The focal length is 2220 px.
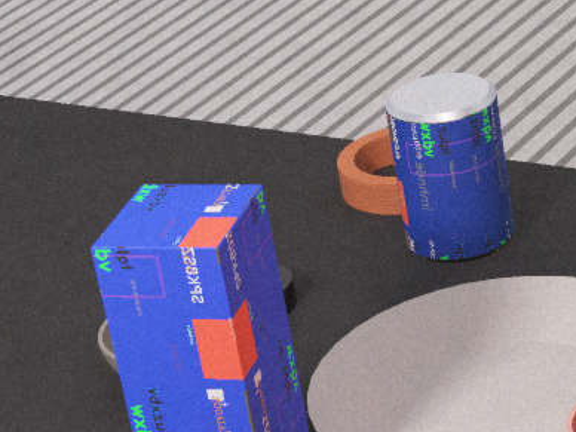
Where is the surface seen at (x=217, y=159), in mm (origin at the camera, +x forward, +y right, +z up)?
(1697, -54, 43)

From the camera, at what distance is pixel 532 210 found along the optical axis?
1535 millimetres

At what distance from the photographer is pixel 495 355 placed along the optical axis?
1.359m

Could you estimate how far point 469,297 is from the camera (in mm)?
1399

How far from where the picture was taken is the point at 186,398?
118.0cm

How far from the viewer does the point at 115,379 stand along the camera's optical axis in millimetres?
1418

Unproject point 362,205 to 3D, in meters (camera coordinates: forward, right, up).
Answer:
(1.574, 0.053, 0.007)

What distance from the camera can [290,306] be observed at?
4.784 ft

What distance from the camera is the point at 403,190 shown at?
147.9cm

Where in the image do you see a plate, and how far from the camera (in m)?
(490, 376), 1.337 m

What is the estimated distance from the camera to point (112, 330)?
1.174 metres

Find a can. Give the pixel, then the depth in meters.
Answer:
[450, 167], 1.447 meters
